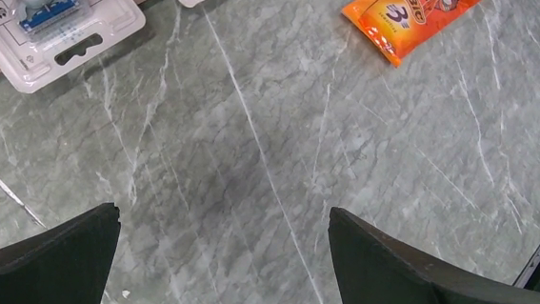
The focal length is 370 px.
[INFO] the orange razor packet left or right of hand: right
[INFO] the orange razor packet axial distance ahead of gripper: 253 mm
